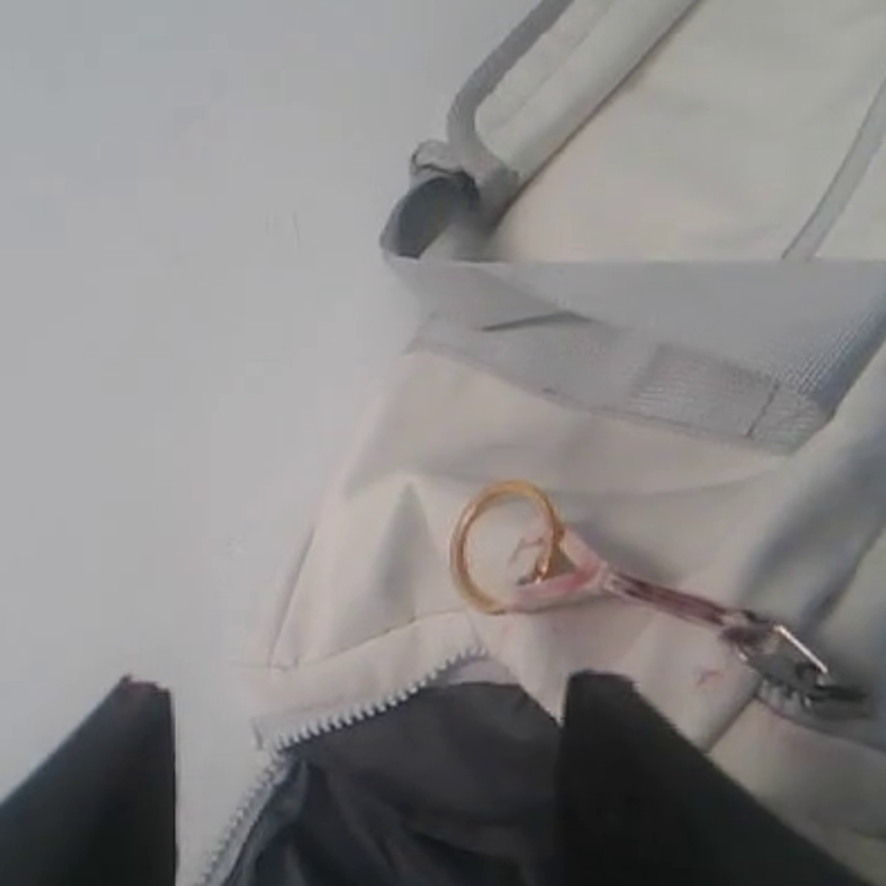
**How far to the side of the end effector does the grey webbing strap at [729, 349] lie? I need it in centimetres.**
8.7 cm right, approximately.

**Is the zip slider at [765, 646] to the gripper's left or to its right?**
Right!

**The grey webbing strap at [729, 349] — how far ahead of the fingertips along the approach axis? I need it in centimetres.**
15.0 cm.

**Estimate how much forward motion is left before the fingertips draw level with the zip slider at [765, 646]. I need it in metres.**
Approx. 0.091 m.

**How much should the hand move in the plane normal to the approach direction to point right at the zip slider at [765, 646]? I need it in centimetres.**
Shift 8.0 cm right and 4.1 cm down.

